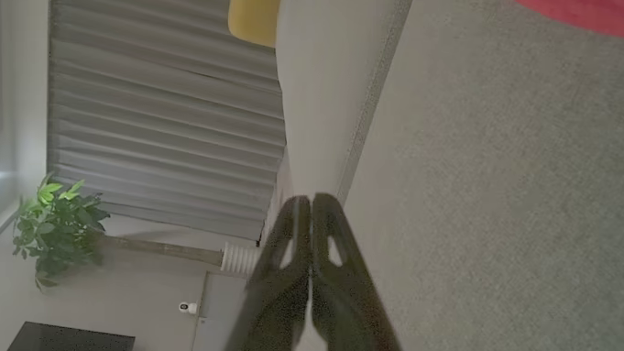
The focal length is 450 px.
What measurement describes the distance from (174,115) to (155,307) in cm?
164.5

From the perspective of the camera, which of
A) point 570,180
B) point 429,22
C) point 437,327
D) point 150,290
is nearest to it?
point 570,180

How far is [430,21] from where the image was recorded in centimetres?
34.1

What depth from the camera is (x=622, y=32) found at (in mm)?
163

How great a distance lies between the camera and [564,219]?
0.588 ft

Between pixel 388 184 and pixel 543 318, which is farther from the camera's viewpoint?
pixel 388 184

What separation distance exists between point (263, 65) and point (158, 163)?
4.425 ft

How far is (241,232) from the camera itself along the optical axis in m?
4.584

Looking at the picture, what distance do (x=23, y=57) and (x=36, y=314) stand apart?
2.063 metres

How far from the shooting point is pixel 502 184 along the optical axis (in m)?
0.217

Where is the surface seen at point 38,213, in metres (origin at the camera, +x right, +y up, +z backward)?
(-2.131, -0.301, -3.477)

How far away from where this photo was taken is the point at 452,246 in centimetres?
24.8

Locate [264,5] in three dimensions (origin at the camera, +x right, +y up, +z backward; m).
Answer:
(-0.294, 1.052, -2.777)

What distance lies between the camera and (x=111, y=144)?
13.317 feet

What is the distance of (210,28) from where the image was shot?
3710mm

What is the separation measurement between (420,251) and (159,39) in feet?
12.654

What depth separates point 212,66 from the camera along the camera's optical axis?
383.5 cm

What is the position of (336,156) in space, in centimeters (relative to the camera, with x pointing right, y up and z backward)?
(3.9, 3.0, -71.1)

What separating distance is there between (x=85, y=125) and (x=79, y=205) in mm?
815

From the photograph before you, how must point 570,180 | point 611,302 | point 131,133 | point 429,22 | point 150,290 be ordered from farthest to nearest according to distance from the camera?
point 131,133
point 150,290
point 429,22
point 570,180
point 611,302

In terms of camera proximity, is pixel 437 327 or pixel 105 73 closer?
pixel 437 327

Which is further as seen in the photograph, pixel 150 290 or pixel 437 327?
pixel 150 290

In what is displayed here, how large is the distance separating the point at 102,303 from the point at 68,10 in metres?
2.331
